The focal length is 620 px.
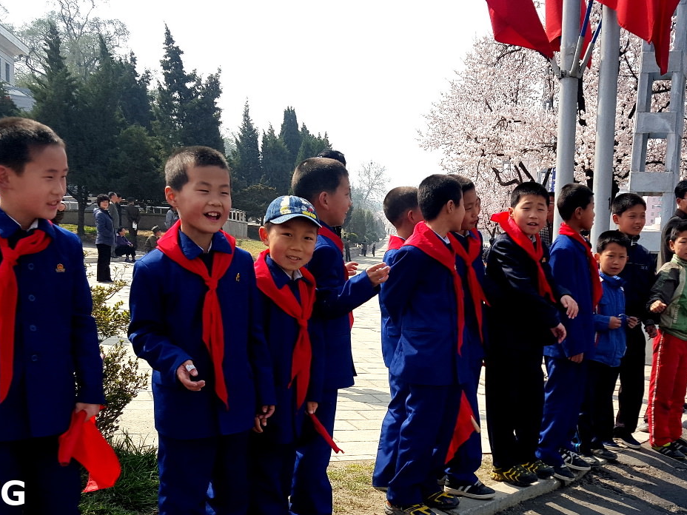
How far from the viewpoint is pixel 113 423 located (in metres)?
3.77

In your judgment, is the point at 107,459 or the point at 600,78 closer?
the point at 107,459

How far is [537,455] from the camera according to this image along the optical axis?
4176mm

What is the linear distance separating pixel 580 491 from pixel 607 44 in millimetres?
4814

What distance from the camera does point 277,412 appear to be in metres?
2.81

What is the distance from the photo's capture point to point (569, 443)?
436cm

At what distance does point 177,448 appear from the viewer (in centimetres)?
249

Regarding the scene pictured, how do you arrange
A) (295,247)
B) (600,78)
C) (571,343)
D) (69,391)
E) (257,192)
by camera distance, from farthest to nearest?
1. (257,192)
2. (600,78)
3. (571,343)
4. (295,247)
5. (69,391)

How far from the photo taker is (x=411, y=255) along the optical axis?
335 cm

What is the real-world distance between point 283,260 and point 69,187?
30701 mm

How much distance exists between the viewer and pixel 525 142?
1841cm

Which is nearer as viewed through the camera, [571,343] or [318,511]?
[318,511]

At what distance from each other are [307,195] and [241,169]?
44.8 m

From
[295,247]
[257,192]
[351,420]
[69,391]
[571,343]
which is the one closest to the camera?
[69,391]

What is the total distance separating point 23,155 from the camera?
88.0 inches

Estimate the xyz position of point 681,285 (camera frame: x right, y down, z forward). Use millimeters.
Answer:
(2575, 217, 4805)

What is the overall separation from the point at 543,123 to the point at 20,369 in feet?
58.3

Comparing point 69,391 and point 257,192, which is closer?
point 69,391

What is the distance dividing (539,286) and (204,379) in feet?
7.50

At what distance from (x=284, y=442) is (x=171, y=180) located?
127 centimetres

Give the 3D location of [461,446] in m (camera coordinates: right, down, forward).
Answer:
(0.69, 1.11, 3.67)

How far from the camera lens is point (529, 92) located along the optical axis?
1955 cm

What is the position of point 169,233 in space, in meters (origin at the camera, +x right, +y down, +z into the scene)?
(-0.72, -0.10, 2.59)
